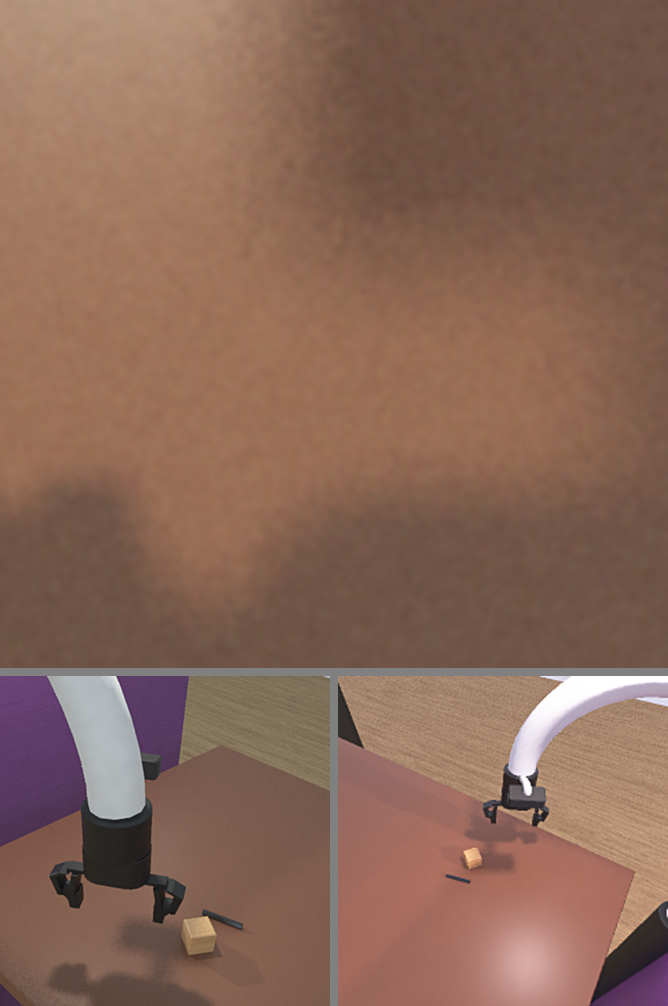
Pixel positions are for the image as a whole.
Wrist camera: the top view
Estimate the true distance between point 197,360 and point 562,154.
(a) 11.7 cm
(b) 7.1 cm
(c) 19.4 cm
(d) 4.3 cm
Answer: (b)
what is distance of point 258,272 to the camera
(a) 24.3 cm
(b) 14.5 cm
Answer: (a)
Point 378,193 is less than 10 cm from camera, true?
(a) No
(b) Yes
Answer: (a)
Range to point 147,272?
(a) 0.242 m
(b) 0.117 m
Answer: (a)
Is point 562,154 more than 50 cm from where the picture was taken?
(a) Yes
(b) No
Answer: (b)
